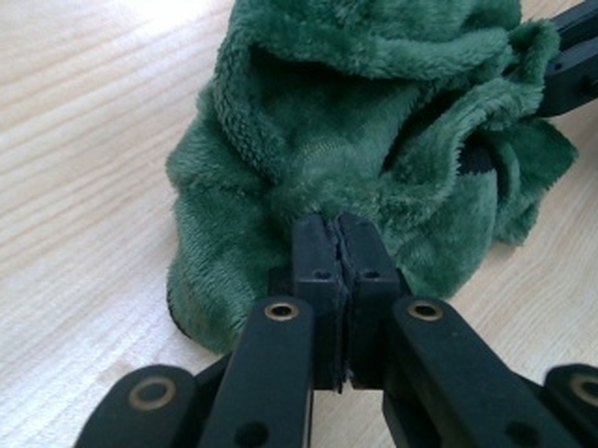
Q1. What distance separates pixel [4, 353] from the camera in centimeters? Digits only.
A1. 12.3

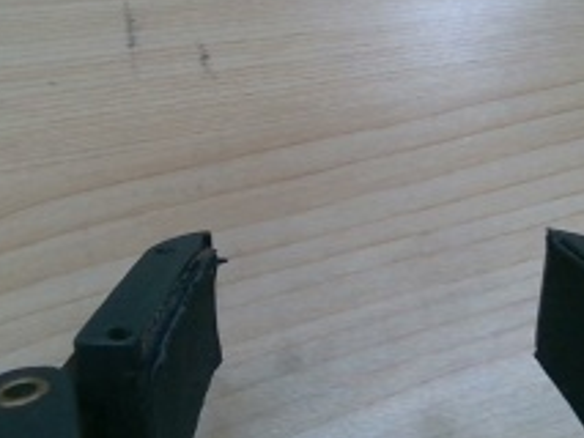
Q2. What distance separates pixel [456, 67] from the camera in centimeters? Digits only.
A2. 19.0

